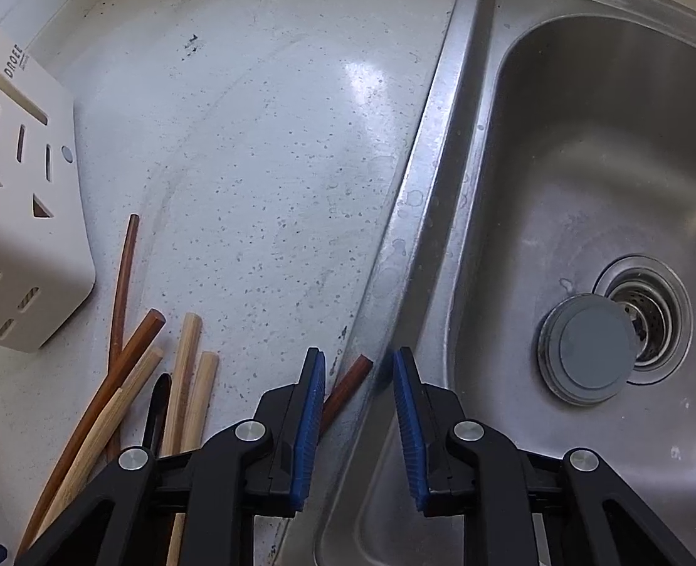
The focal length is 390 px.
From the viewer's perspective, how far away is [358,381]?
0.123m

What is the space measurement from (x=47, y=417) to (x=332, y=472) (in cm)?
16.7

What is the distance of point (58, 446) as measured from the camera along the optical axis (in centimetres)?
15.0

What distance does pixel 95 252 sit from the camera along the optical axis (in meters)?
0.177

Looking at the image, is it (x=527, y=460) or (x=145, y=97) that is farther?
(x=145, y=97)

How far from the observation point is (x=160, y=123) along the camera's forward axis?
0.194 meters

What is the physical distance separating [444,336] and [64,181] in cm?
21.7

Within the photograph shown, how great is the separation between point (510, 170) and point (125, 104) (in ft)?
0.930

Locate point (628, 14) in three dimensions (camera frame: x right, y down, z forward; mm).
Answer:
(189, -179, 159)

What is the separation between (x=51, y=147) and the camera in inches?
6.81

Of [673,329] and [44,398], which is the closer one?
[44,398]

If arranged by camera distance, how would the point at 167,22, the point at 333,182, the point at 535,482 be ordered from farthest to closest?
1. the point at 167,22
2. the point at 333,182
3. the point at 535,482

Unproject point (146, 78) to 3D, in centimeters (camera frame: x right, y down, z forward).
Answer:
(-14.3, -14.2, 21.7)

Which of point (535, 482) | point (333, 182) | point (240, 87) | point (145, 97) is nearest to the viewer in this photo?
point (535, 482)

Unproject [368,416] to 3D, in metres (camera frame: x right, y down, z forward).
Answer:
(0.007, 0.044, 0.123)

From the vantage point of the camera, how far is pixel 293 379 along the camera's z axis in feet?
0.443

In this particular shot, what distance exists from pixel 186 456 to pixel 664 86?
0.343 meters

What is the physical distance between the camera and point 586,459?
0.208 ft

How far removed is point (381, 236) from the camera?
0.143m

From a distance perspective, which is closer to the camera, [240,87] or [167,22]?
[240,87]

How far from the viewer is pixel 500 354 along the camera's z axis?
25.8 centimetres

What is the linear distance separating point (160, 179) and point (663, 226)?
0.391 metres

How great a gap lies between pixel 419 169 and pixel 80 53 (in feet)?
1.276
